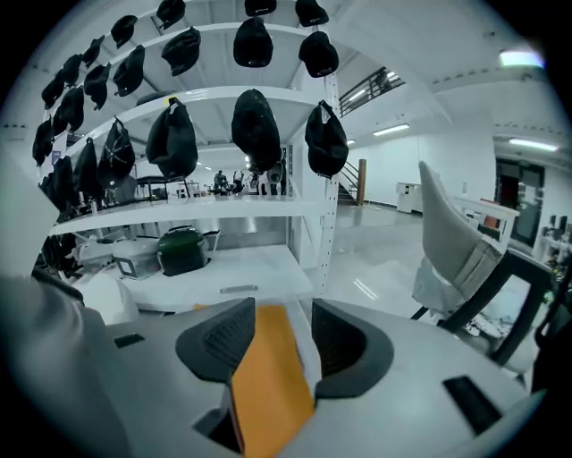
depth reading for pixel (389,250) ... 1.4 metres
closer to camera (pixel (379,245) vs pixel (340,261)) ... Pixel (340,261)
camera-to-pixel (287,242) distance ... 1.2 metres
